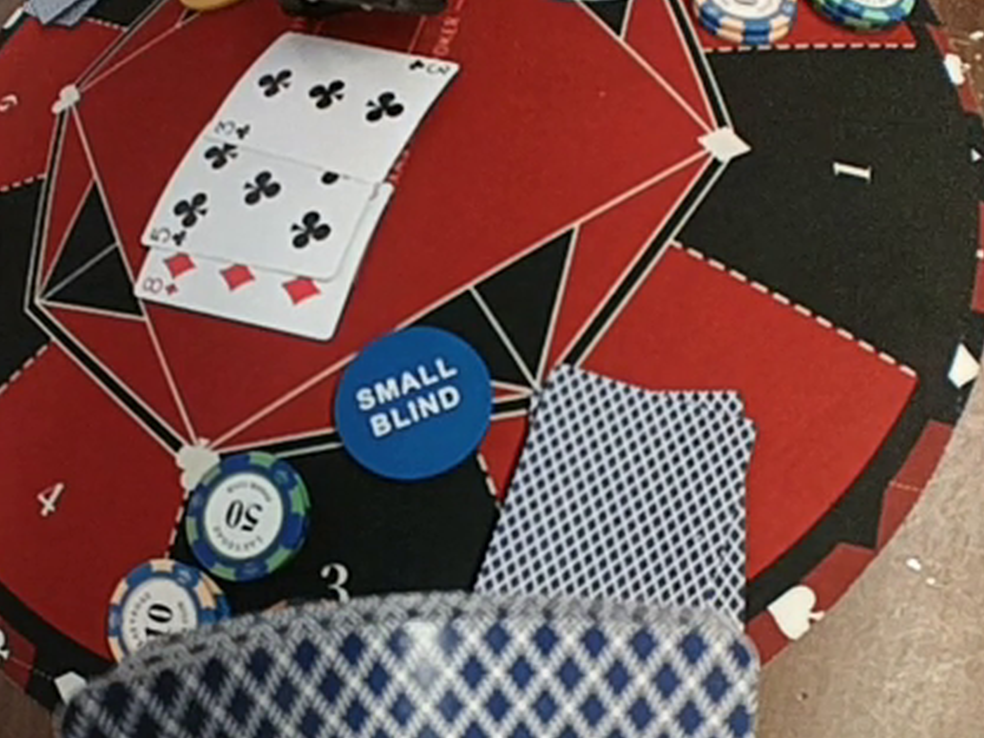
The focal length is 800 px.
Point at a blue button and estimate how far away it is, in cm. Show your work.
Position in the image: (416, 390)
Endpoints: (336, 404), (492, 404)
Apparent size = 492 - 336 = 156 px
Real size ~ 4.8 cm
Distance = focal length * real size / apparent size = 800 * 4.8 / 156 = 24.6 cm
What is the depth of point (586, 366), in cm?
23.2
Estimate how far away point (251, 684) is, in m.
0.061
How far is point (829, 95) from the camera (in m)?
0.240
